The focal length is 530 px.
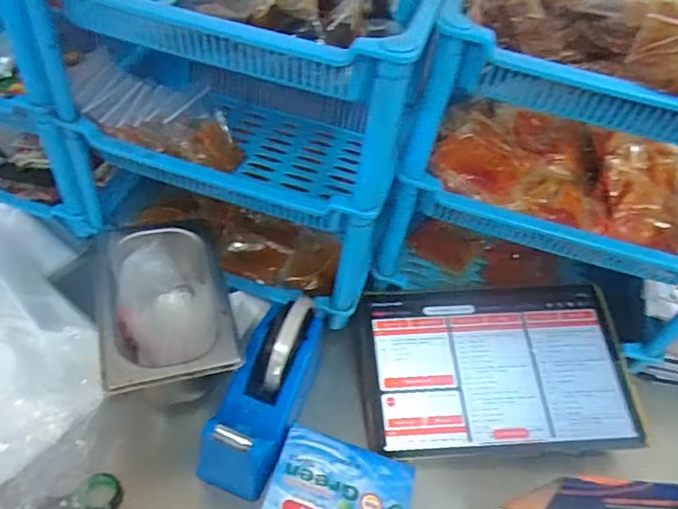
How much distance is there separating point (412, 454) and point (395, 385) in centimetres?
6.4

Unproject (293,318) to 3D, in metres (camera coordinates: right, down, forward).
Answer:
(-0.039, 0.055, 0.453)

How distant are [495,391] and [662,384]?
0.681ft

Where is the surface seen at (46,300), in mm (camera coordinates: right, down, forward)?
(-295, 46, 524)

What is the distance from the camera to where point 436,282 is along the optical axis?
2.070 feet

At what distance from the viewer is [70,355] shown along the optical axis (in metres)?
0.48

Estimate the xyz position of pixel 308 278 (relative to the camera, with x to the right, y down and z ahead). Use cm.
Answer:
(-3.5, 2.7, 60.1)

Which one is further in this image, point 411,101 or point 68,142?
point 68,142

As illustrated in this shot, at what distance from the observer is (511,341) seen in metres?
0.54

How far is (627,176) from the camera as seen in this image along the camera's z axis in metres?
0.53

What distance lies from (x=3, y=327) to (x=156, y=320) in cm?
13.3

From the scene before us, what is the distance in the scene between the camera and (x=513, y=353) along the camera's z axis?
1.747 feet

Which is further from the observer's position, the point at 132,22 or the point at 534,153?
the point at 534,153

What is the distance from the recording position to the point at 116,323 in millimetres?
463

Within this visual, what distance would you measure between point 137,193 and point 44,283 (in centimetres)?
14.9

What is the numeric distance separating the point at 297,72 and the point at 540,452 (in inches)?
15.67

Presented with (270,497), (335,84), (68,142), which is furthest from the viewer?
(68,142)

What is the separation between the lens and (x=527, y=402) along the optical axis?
511 millimetres

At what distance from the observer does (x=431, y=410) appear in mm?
507

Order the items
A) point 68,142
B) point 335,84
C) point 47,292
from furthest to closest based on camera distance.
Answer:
point 47,292, point 68,142, point 335,84

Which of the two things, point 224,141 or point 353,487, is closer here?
point 353,487

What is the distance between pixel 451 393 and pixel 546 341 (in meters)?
0.11

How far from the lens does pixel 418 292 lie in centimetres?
56.9
